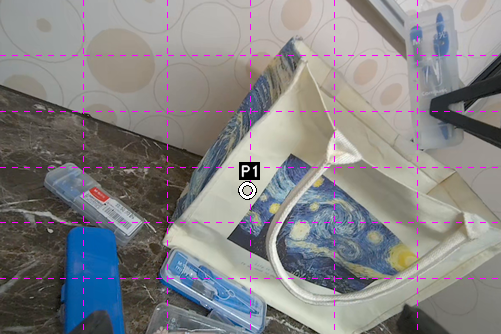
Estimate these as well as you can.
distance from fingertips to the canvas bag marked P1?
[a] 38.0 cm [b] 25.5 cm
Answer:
b
